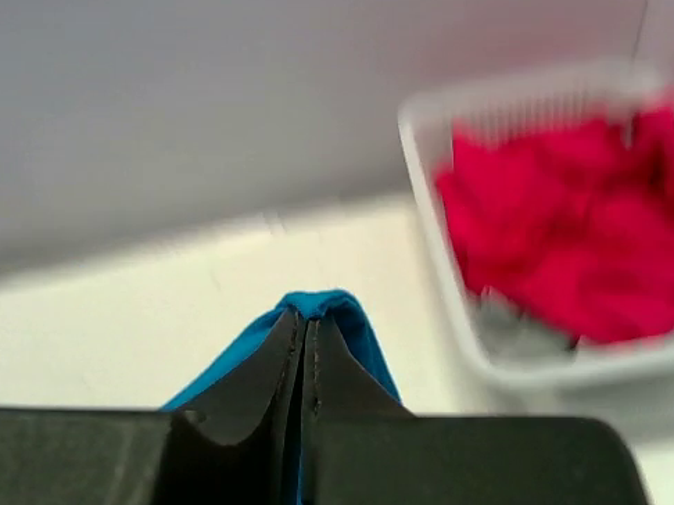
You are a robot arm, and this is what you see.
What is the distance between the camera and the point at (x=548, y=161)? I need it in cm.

55.5

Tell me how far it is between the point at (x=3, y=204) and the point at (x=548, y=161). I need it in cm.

62.6

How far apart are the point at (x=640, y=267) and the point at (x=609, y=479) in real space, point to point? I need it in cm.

49.5

